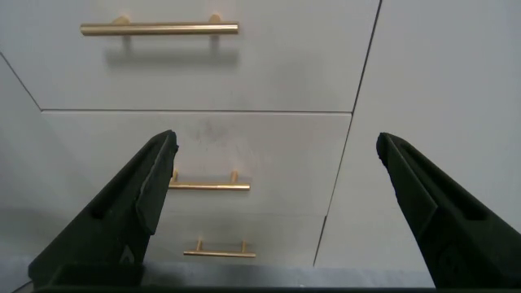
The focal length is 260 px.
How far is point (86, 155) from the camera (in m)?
0.39
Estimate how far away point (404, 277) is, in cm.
68.3
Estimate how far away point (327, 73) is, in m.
0.31
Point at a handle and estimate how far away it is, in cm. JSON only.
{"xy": [120, 28], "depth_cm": 24.9}
